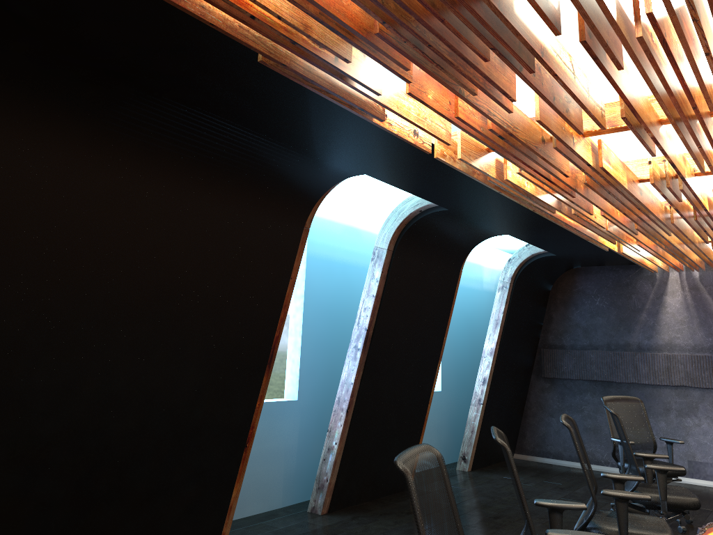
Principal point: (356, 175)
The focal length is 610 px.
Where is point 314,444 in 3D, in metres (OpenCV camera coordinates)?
(-0.47, 3.02, 6.88)

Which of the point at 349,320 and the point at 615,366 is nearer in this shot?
the point at 349,320

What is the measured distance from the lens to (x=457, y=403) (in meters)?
9.68

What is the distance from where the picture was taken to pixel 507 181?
478 cm

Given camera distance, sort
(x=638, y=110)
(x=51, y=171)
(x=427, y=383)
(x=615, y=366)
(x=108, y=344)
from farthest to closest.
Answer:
(x=615, y=366), (x=427, y=383), (x=108, y=344), (x=51, y=171), (x=638, y=110)

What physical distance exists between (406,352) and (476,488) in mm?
2192

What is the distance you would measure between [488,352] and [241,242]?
540cm

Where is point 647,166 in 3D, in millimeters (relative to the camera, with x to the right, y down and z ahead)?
(2437, -75, 5108)

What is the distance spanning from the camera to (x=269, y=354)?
5.23 metres

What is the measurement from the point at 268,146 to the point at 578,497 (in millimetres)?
6033

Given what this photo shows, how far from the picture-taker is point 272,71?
129 inches

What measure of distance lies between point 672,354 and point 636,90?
7144 mm

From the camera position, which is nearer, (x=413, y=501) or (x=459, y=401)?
(x=413, y=501)

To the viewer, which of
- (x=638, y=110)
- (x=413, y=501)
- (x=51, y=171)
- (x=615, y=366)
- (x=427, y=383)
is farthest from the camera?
(x=615, y=366)

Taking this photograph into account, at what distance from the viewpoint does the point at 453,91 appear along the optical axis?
3.10m

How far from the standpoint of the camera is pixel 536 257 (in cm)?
896

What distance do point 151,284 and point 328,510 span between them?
351cm

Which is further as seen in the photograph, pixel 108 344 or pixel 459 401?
pixel 459 401

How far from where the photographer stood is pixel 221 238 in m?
4.67

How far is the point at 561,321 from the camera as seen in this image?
10034 mm

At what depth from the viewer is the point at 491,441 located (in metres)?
9.15

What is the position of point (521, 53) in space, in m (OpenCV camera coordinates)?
(0.74, -0.54, 2.72)

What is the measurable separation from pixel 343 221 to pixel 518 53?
5.37 metres
